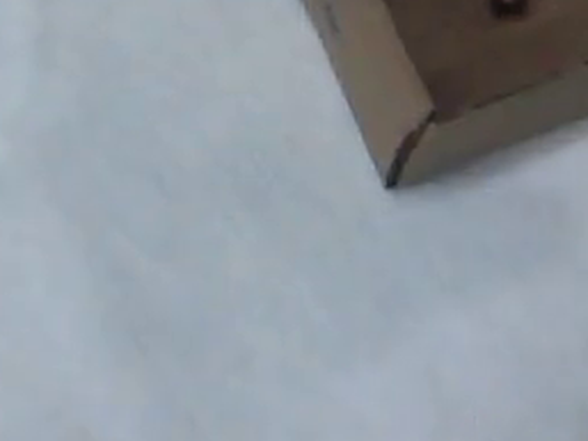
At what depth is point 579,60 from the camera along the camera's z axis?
25.3 centimetres

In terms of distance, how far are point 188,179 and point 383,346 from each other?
65 mm

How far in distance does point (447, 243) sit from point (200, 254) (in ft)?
0.206

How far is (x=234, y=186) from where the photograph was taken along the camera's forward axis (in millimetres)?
288

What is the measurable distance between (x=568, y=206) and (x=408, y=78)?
0.071 meters

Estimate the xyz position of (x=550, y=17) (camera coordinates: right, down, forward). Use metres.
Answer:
(0.068, -0.054, 0.304)

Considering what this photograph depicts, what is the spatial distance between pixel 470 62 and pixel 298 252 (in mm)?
69

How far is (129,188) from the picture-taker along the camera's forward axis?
28.7 cm

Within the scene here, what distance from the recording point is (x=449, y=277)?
0.933 feet

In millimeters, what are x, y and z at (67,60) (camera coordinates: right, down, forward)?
(-59, -42, 295)

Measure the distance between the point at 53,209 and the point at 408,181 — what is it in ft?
0.296

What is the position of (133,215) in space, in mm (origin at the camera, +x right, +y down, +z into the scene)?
(-40, -1, 285)

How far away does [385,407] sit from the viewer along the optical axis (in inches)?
10.82

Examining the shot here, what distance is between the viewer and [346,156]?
0.291 meters

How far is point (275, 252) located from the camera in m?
0.284

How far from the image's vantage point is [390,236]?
0.939ft

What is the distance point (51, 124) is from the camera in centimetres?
29.0

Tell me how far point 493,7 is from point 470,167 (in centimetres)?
4.5
